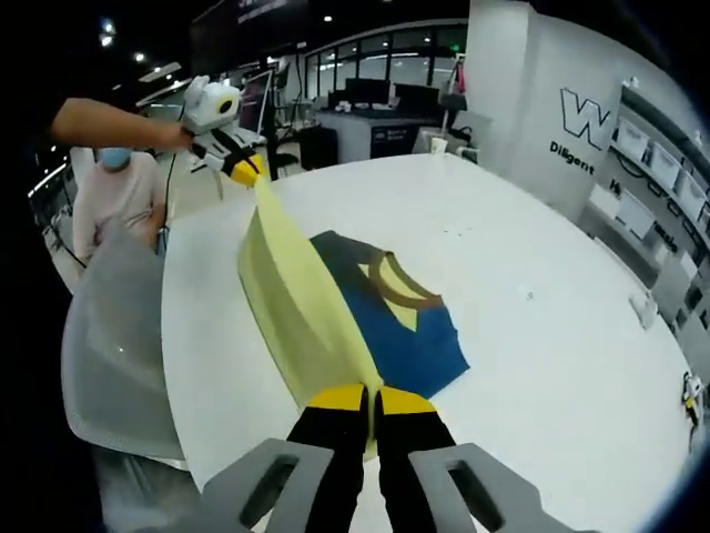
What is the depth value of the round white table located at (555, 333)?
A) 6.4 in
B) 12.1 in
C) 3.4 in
B

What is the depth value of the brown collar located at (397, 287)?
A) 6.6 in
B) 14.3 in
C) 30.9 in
B

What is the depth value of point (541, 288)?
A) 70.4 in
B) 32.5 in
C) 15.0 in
C

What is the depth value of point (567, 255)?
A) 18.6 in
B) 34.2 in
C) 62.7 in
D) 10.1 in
A

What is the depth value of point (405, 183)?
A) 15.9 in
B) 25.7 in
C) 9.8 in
B

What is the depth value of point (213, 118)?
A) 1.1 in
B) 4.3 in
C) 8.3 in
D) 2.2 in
C

